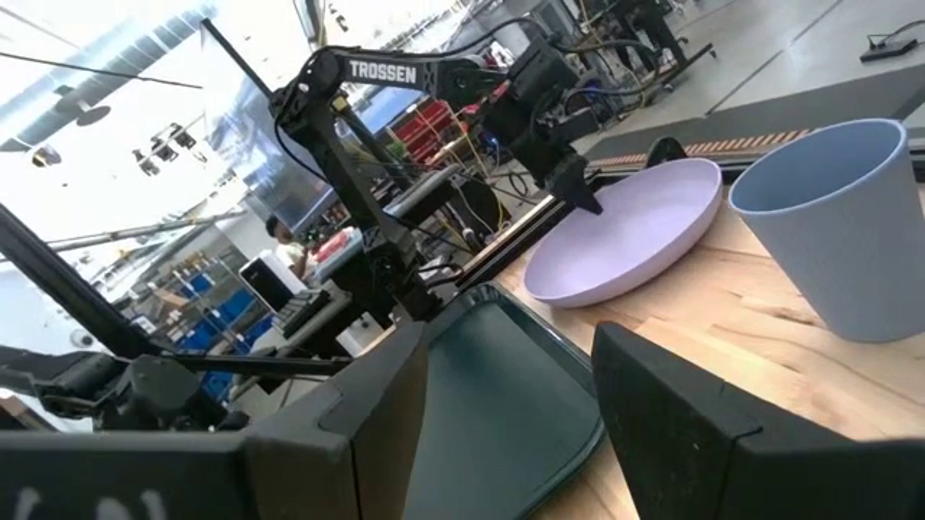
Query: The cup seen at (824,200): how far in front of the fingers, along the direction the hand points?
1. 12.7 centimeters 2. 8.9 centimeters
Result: 1. 12.7 centimeters
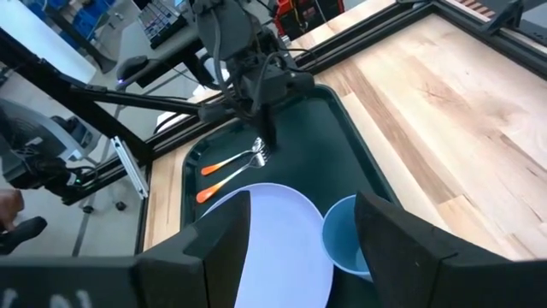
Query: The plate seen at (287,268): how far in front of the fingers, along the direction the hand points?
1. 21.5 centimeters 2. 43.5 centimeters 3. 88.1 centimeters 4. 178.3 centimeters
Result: 1. 21.5 centimeters
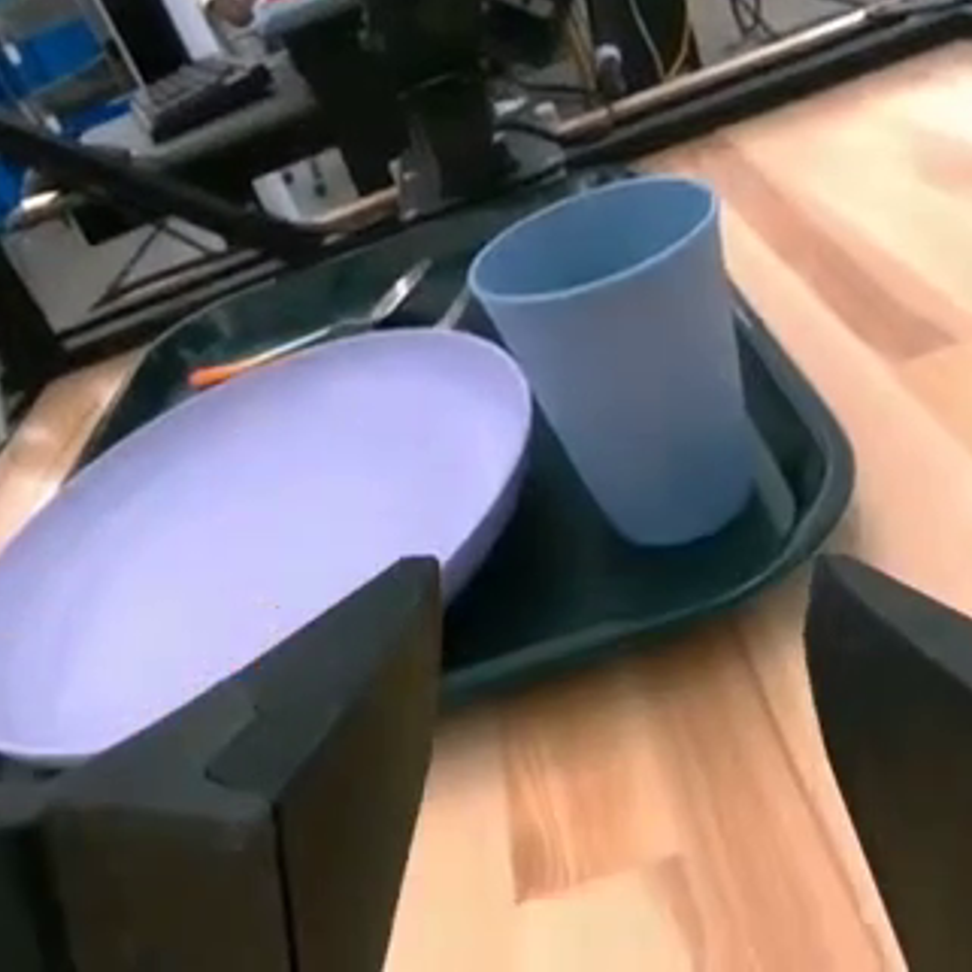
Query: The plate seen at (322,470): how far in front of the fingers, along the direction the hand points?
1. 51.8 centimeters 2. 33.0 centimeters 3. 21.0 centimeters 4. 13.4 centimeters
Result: 2. 33.0 centimeters
